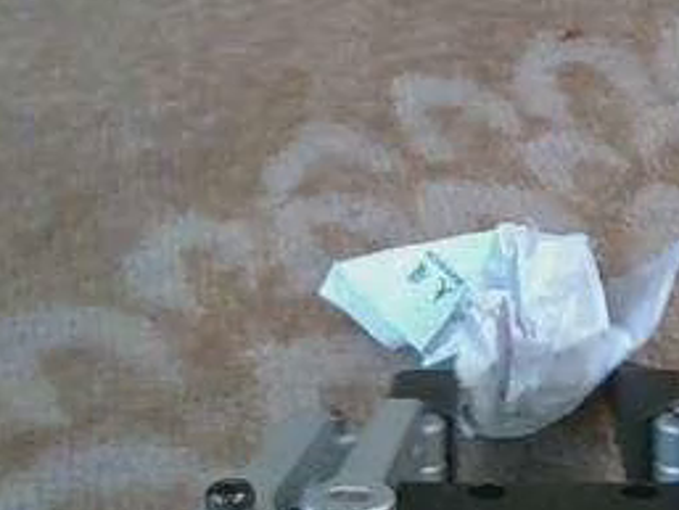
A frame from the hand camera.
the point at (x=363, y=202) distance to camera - 11.5 in
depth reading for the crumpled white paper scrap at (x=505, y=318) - 8.8 in
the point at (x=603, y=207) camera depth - 10.7 in
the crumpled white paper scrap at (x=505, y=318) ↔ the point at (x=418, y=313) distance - 1.1 in
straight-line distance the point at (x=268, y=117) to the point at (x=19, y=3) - 5.8 in
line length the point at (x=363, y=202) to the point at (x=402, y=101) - 1.9 in
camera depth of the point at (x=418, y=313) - 9.7 in
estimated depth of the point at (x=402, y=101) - 12.8 in
